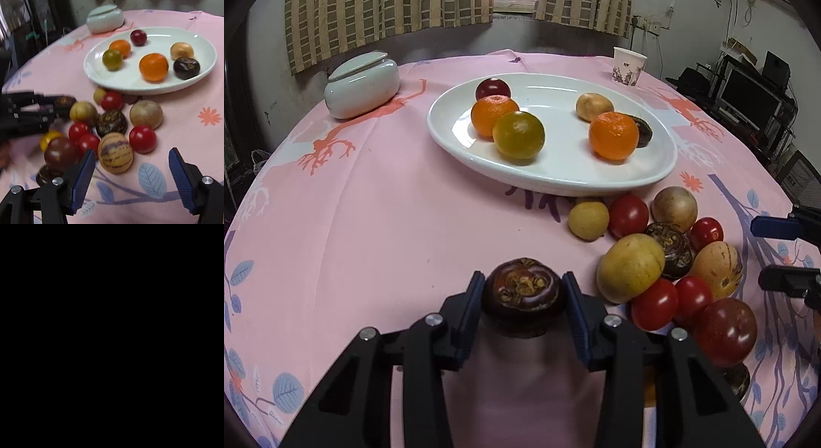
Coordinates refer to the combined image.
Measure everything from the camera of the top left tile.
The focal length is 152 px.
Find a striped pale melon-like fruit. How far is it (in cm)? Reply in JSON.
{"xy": [115, 156], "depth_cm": 13.9}
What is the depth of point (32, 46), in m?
1.455
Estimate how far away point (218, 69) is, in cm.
24.6
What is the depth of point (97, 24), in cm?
44.1
